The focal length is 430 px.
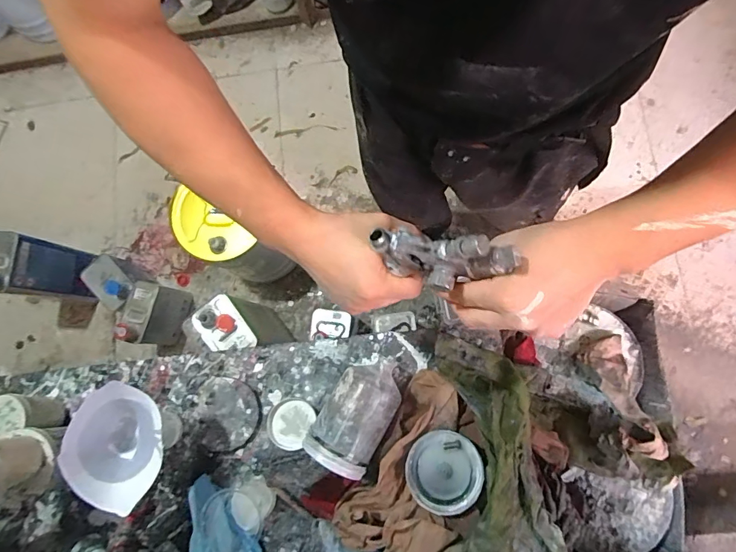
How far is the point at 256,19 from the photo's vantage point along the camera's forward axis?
4.915 feet

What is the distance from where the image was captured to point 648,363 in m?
0.884

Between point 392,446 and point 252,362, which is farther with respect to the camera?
point 252,362

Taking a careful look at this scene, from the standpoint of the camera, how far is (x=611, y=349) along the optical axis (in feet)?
2.959

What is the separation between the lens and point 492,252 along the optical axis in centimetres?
31.5

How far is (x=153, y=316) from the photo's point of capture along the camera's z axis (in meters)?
1.207

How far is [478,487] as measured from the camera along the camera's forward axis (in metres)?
0.533

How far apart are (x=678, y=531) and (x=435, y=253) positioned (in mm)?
916

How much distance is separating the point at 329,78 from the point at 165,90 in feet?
3.984

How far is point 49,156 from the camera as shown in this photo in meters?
1.443

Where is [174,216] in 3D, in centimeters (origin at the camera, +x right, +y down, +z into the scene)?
(-46.8, -14.6, 108.2)

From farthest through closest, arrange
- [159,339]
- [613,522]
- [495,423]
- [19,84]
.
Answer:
[19,84]
[159,339]
[613,522]
[495,423]

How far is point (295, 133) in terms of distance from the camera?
4.607 ft

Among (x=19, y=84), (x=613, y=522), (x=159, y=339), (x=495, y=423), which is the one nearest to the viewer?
(x=495, y=423)

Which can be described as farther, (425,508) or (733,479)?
(733,479)

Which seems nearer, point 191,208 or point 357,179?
point 191,208

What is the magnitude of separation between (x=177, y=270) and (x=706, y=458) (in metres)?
1.606

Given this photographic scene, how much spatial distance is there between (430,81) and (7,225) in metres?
1.538

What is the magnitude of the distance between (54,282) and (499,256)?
1309 mm

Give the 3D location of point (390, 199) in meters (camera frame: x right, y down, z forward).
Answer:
(0.046, -0.151, 0.846)

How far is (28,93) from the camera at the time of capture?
4.840 ft

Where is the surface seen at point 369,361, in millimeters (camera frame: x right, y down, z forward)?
(4, 124, 625)

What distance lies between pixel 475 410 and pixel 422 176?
0.379 meters
